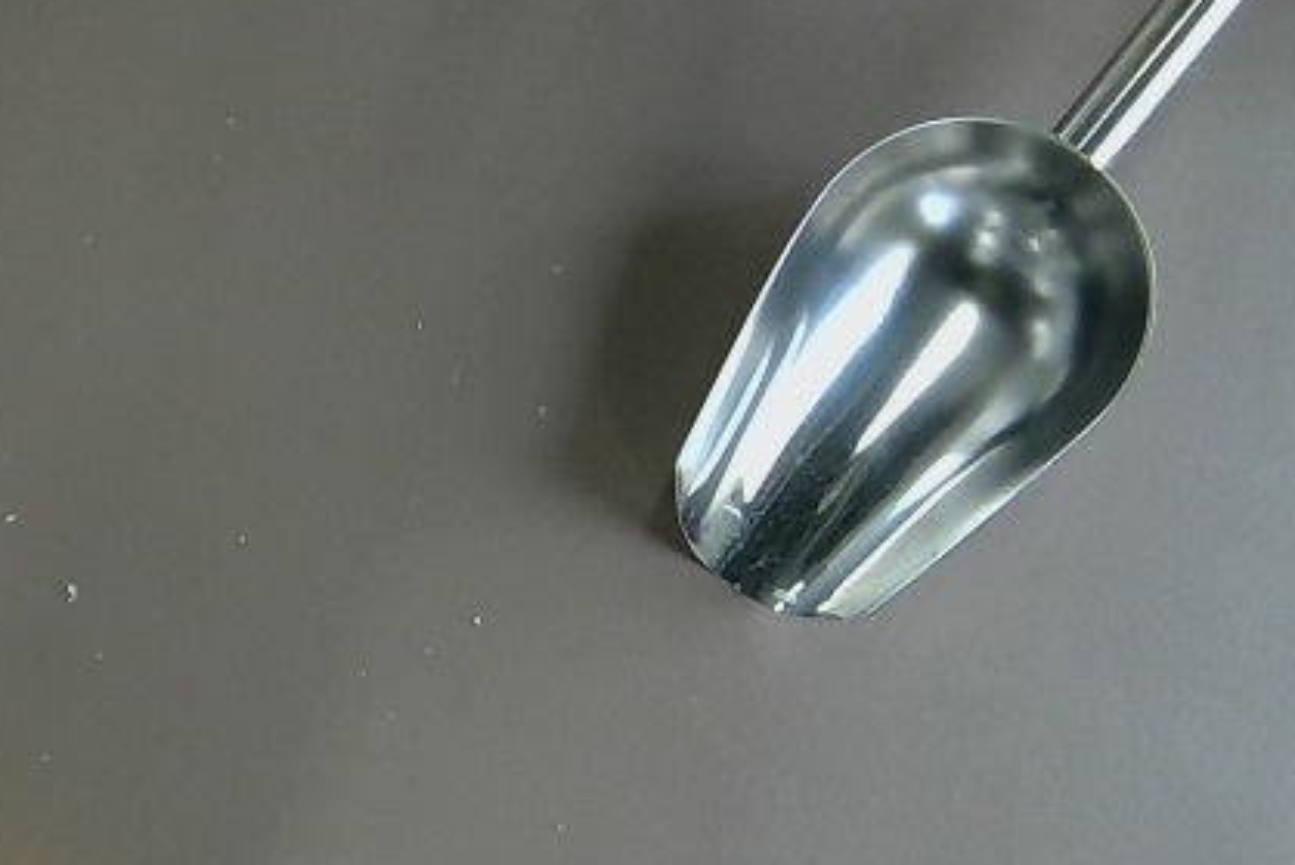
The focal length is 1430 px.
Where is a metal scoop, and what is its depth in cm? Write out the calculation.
Pixel: (946, 320)
Edge pixels: (901, 133), (1133, 365)
Size in pixels = √((1133 − 901)² + (365 − 133)²) = 328 px
Physical size ≈ 8.8 cm
Depth = focal length × physical size / size in pixels = 1430 × 8.8 / 328 = 38.4 cm
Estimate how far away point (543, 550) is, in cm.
41.0
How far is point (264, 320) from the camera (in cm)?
41.5
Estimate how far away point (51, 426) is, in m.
0.407
